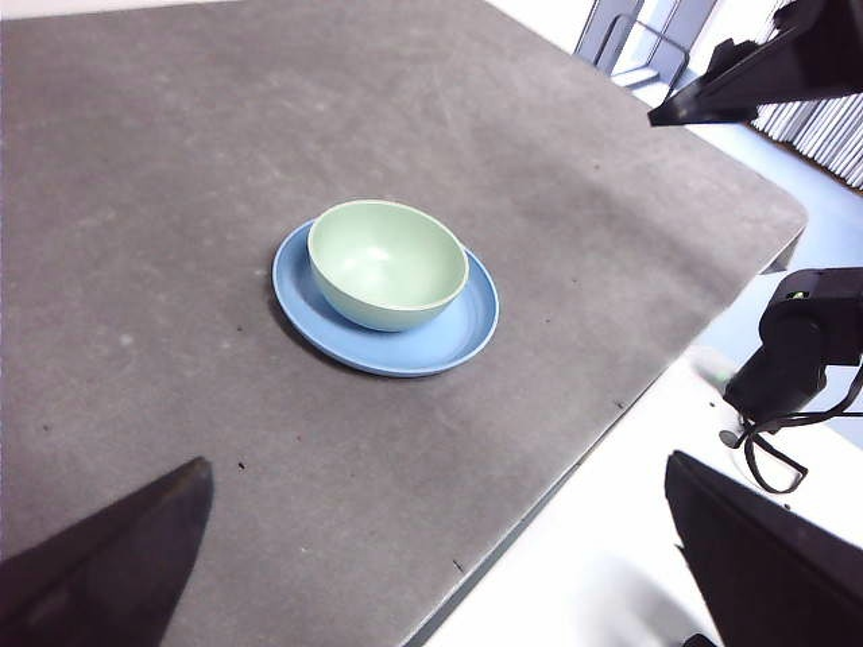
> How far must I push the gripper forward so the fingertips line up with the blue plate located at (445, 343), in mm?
Around 383 millimeters to go.
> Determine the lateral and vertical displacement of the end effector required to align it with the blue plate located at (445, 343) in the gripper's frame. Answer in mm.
You'd move 2 millimeters to the right and 129 millimeters down.
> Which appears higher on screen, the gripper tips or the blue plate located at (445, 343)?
The blue plate located at (445, 343) is higher in the photo.
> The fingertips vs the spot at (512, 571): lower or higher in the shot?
The fingertips are higher in the shot.
